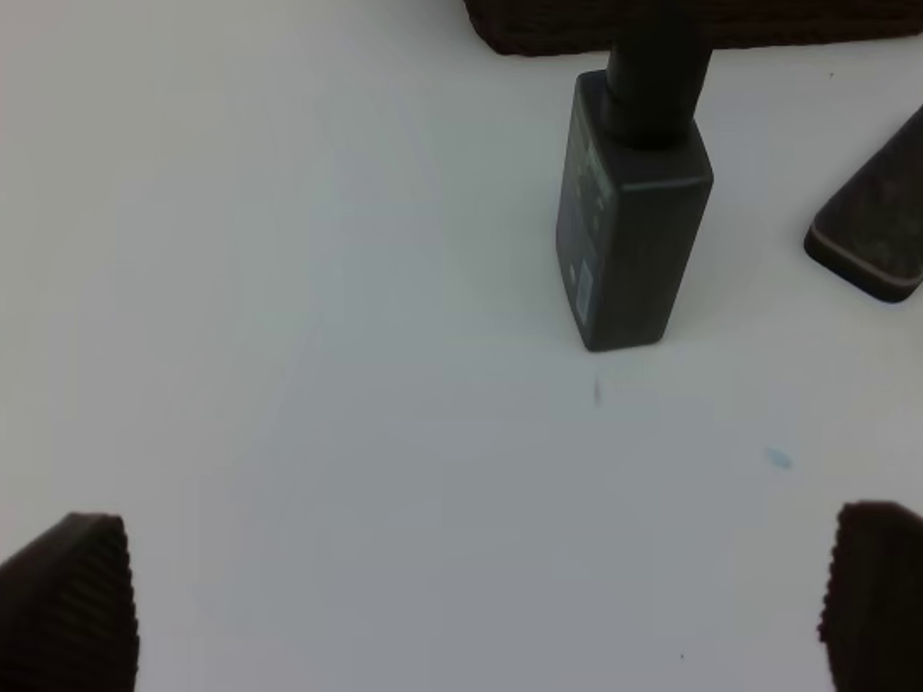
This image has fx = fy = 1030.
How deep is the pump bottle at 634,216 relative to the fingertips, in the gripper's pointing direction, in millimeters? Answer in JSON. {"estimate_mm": 224}
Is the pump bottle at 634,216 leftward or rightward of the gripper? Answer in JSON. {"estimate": "right"}
